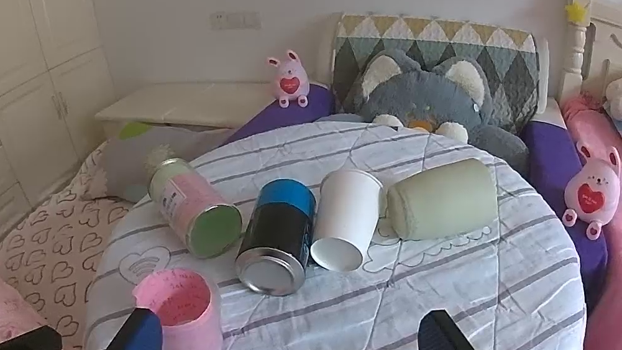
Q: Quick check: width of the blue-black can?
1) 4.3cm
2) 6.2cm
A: 2
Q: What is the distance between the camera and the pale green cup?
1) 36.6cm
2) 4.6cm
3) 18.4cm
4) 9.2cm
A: 1
